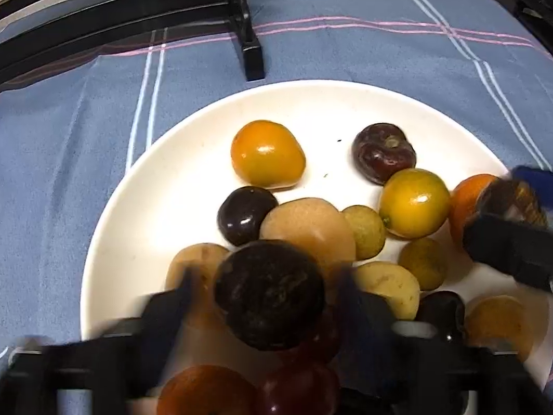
In reality, the dull dark round fruit is 0.038 meters wide.
Looking through the camera, the blue-clothed desk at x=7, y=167 is about 0.203 meters away.
The distance from the dull dark round fruit at x=269, y=295 to the white plate at x=142, y=219 is 0.090 meters.
The white plate appears at a camera distance of 0.159 meters.
The camera is separated from the dull dark round fruit by 0.102 meters.
